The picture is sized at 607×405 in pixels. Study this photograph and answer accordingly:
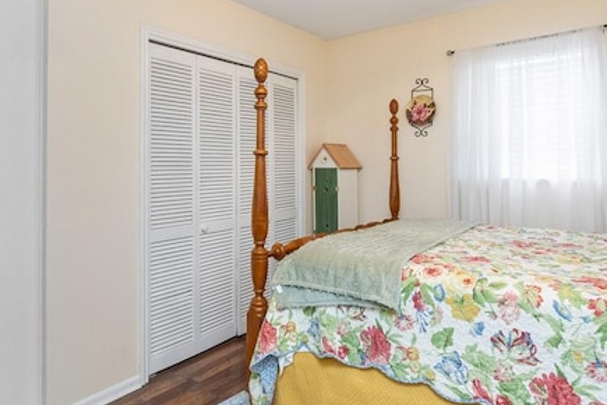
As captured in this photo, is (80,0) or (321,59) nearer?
(80,0)

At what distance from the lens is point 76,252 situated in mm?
2098

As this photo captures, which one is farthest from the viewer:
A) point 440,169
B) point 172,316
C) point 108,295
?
point 440,169

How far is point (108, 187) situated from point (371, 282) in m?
1.49

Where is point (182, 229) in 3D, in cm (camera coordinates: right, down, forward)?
(-80, 17, 269)

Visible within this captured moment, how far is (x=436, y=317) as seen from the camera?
1656mm

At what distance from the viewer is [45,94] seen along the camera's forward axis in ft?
6.37

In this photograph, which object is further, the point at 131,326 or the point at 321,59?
the point at 321,59

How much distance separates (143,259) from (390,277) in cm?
148

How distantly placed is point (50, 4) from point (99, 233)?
1.19m

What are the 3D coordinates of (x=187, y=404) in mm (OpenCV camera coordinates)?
(-639, 1090, 2312)

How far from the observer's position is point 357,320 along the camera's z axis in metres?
1.80

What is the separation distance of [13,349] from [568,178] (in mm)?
3422

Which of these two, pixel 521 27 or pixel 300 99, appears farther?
pixel 300 99

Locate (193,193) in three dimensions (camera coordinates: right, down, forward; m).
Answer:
(-0.75, -0.07, 2.75)

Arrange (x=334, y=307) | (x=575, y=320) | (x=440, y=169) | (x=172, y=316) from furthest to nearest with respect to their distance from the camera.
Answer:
1. (x=440, y=169)
2. (x=172, y=316)
3. (x=334, y=307)
4. (x=575, y=320)

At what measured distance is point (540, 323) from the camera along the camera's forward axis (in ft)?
4.92

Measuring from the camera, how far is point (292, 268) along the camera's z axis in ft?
6.36

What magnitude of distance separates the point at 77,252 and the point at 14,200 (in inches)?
15.4

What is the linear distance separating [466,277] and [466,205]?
179cm

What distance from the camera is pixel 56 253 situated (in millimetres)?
2015

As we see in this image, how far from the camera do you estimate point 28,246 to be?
6.51ft

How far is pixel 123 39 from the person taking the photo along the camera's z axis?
2.24 meters
